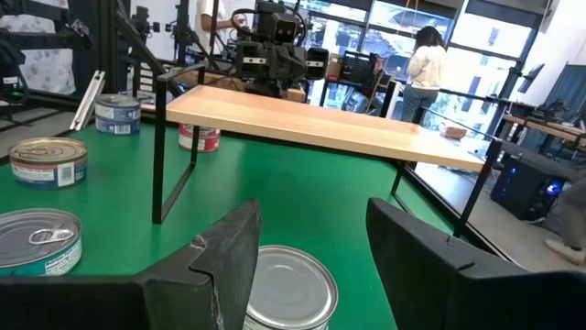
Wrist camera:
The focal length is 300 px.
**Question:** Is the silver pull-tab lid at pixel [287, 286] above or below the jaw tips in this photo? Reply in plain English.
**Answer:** The silver pull-tab lid at pixel [287, 286] appears below the jaw tips in the photo.

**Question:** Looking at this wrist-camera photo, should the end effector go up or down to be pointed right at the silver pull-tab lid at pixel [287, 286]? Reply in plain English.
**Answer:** It has to go down to point at the silver pull-tab lid at pixel [287, 286].

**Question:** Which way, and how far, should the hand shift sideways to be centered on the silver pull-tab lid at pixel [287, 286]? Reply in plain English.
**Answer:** Approximately 1.3 centimetres to the left.

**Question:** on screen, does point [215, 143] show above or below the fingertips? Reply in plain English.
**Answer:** Point [215, 143] appears above the fingertips in the frame.

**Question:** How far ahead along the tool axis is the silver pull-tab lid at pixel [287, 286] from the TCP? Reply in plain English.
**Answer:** 8.9 centimetres in the pointing direction.

